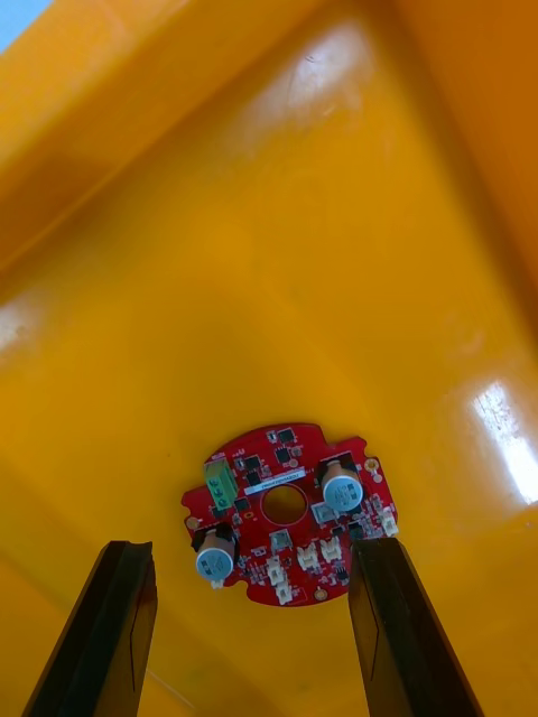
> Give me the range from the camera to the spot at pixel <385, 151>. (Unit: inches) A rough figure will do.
Around 6 in.
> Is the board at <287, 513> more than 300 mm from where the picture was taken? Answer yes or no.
No.
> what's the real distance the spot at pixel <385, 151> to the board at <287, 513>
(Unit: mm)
It's about 153 mm.
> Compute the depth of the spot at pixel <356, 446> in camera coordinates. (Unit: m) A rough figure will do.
Around 0.19 m.
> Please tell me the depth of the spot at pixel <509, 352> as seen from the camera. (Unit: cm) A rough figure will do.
Estimated at 18 cm.
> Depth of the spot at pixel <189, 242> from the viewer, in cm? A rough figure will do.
That's 16 cm.
